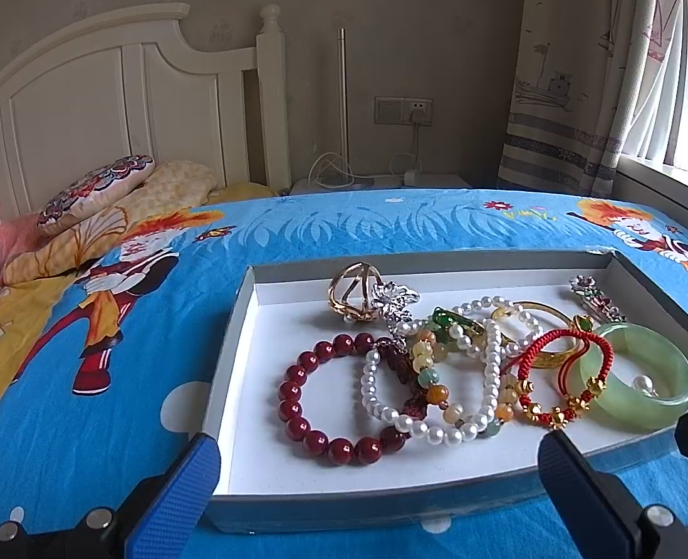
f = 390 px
The camera sees point x=319, y=458 at a depth of 0.156 metres.
The shallow grey cardboard tray at x=236, y=368 is at a depth of 0.194 metres.
Looking through the camera, point x=382, y=113 is about 1.094 metres away.
The distance between the camera and point x=399, y=345 comes out to 0.201 metres.
With point x=668, y=440 set to zero depth, point x=487, y=72 sits at 0.899 metres.
